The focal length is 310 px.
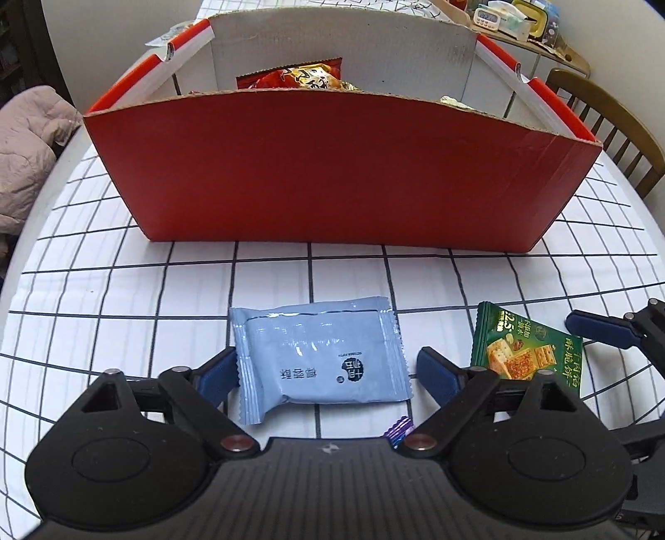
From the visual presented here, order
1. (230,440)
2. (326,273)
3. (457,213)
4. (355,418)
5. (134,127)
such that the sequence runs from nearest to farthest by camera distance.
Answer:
(230,440)
(134,127)
(355,418)
(457,213)
(326,273)

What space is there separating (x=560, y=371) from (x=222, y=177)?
22.1cm

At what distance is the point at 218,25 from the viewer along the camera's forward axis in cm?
21.9

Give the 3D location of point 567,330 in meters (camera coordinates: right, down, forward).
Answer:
(0.169, 0.038, 0.171)

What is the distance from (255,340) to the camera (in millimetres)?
142

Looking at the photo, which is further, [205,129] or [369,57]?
[369,57]

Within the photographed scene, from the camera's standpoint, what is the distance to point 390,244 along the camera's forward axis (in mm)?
199

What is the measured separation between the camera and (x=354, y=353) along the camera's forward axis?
0.147 metres

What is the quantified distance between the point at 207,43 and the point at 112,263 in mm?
222

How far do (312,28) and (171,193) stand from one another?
22.3cm

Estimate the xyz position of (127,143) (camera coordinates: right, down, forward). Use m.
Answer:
(-0.100, -0.066, 0.120)

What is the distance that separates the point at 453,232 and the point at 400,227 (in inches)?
1.41

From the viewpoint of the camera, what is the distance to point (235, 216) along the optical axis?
0.174 meters

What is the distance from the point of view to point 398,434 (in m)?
0.138

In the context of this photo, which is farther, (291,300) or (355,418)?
(291,300)

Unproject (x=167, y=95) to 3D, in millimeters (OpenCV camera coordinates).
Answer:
(-118, -132, 177)

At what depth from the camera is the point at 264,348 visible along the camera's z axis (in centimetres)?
14.0

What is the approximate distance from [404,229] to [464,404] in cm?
12.6

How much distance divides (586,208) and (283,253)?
310 mm

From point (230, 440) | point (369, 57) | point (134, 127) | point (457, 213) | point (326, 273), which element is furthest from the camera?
point (369, 57)

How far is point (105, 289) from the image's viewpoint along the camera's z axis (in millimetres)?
175

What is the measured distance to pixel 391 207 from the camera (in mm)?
165

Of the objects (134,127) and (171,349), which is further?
(171,349)
